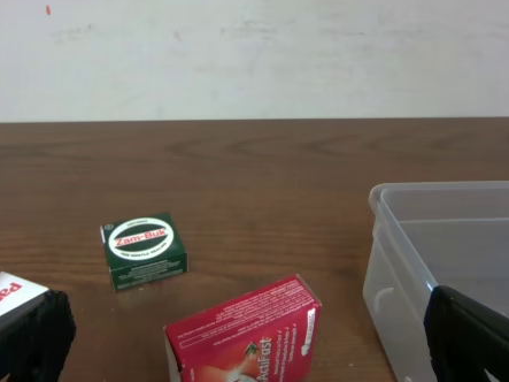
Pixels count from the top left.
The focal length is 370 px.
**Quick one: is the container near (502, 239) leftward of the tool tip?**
no

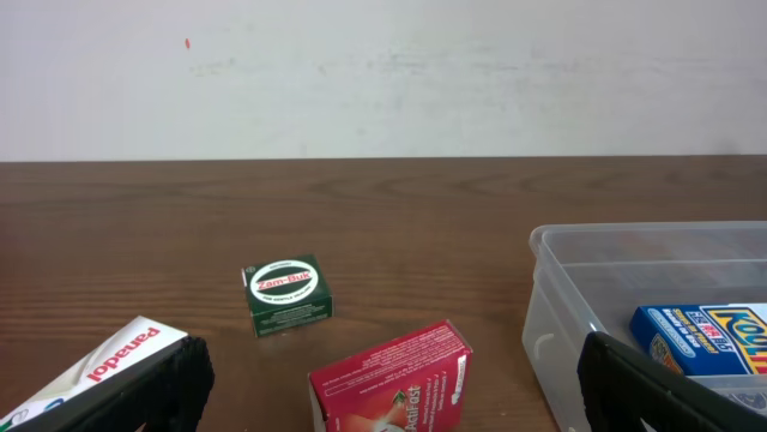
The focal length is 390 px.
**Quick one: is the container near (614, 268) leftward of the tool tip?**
no

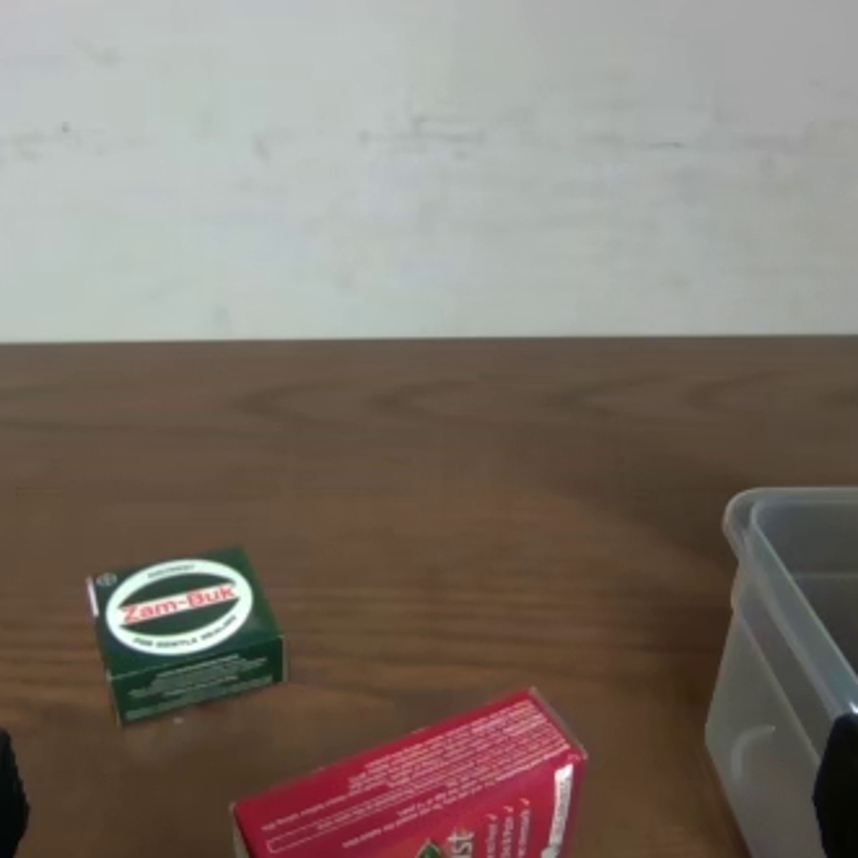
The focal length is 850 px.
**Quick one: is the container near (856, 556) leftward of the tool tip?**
no

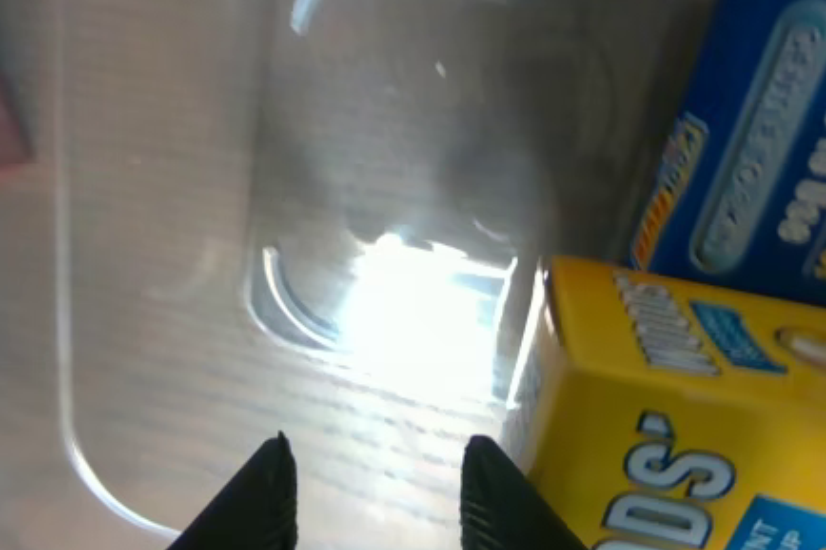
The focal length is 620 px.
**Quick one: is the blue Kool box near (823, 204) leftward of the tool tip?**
no

